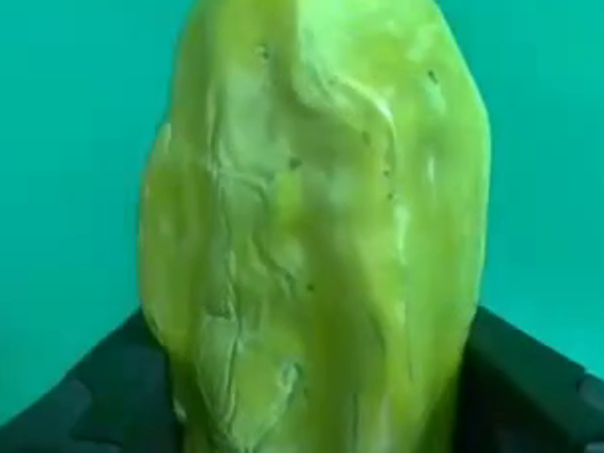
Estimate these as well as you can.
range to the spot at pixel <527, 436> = 75 millimetres
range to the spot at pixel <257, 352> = 78 millimetres
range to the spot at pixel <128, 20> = 207 millimetres
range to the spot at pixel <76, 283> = 213 millimetres
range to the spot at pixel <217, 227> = 77 millimetres
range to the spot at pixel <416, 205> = 79 millimetres
